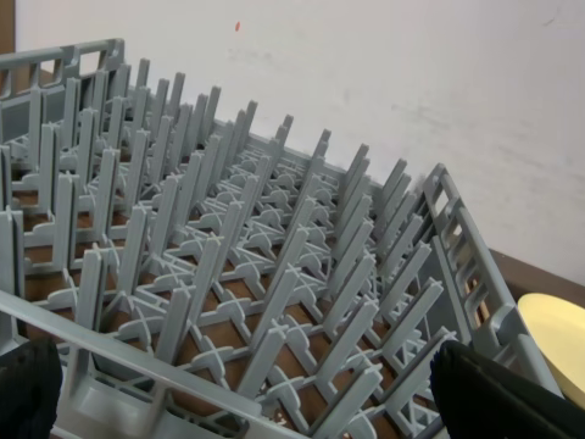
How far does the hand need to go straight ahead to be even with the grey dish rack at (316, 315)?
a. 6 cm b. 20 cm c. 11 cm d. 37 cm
b
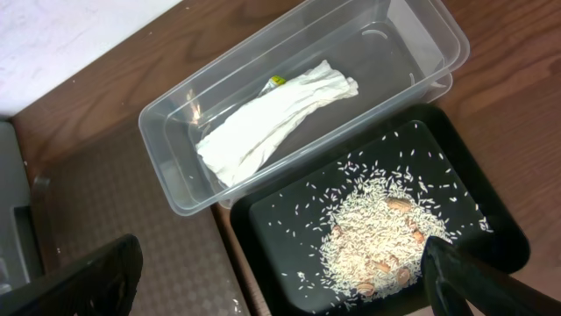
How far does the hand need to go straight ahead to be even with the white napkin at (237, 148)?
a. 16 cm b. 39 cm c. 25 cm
c
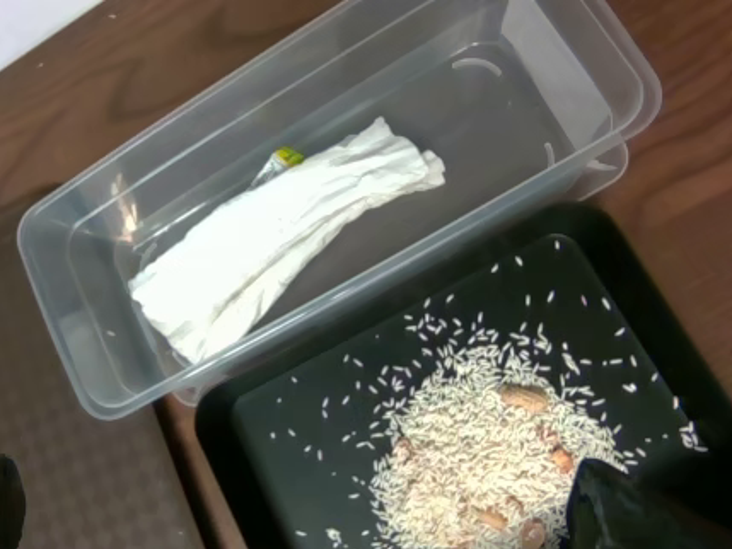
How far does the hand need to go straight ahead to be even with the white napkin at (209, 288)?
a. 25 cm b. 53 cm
a
